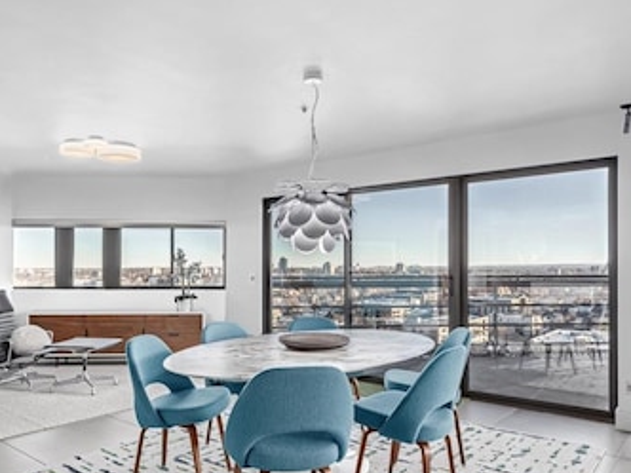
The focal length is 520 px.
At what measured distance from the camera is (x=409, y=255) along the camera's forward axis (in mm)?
5694

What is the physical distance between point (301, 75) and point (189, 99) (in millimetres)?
960

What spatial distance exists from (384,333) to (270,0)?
8.48ft

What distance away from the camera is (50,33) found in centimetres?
269

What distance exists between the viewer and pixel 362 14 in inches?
103

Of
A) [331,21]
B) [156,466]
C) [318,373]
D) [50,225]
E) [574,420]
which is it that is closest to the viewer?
[318,373]

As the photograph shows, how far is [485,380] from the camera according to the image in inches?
205

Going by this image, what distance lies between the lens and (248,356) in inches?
118

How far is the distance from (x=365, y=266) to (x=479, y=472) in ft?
9.89

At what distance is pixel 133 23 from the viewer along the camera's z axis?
2.62 m

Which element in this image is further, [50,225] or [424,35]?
[50,225]

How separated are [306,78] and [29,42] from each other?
5.35ft

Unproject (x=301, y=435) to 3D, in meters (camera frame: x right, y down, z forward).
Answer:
(-0.08, 0.93, 2.35)

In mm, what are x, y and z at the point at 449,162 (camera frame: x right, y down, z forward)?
(1301, -724, 5345)

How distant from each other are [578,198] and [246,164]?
11.6 ft

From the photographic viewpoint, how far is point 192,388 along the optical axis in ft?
10.9

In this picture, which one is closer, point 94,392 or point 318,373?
point 318,373

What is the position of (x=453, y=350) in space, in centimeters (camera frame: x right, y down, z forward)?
(68, 58, 266)

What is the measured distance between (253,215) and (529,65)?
4069 millimetres

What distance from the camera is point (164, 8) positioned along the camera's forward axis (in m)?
2.47

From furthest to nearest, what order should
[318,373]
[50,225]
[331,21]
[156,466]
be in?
[50,225] > [156,466] > [331,21] > [318,373]

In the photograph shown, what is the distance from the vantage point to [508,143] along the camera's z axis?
5024 mm
